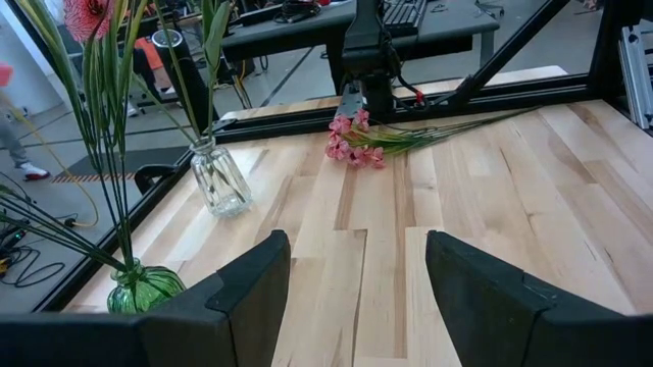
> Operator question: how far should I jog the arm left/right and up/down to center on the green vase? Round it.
7 inches to the left, 6 inches down
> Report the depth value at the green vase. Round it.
13 inches
